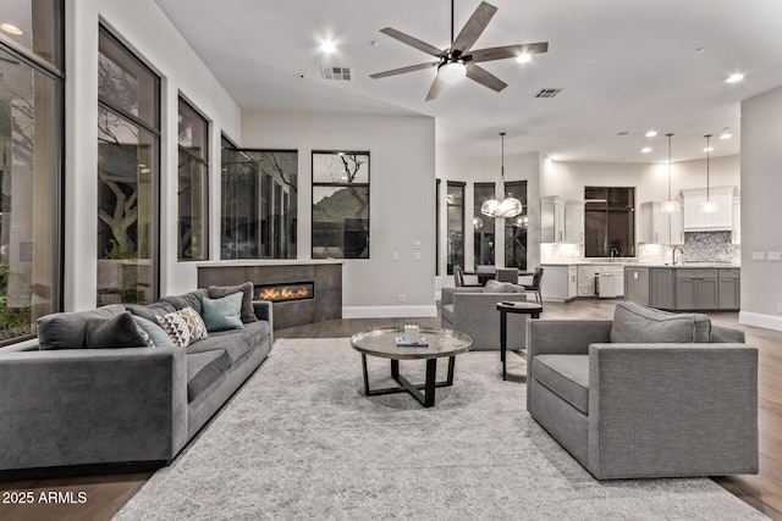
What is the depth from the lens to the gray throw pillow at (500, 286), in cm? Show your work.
Edge pixels: (484, 286), (513, 286)
Real size across the view ≈ 34.9 cm
Size in the image = 513 − 484 = 29 px
Focal length ≈ 400 px
Distance = focal length × real size / size in the image = 400 × 34.9 / 29 = 481.4 cm
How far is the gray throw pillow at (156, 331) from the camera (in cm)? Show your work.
Edge pixels: (132, 315), (174, 346)
Real size across the view ≈ 33.5 cm
Size in the image = √((174 − 132)² + (346 − 315)²) = 52 px
Distance = focal length × real size / size in the image = 400 × 33.5 / 52 = 257.7 cm
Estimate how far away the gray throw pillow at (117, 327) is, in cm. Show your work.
Edge pixels: (85, 342), (148, 338)
Real size across the view ≈ 34.3 cm
Size in the image = √((148 − 85)² + (342 − 338)²) = 63 px
Distance = focal length × real size / size in the image = 400 × 34.3 / 63 = 217.8 cm
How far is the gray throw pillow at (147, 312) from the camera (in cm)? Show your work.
Edge pixels: (127, 310), (173, 308)
Real size across the view ≈ 35.7 cm
Size in the image = √((173 − 127)² + (310 − 308)²) = 46 px
Distance = focal length × real size / size in the image = 400 × 35.7 / 46 = 310.4 cm
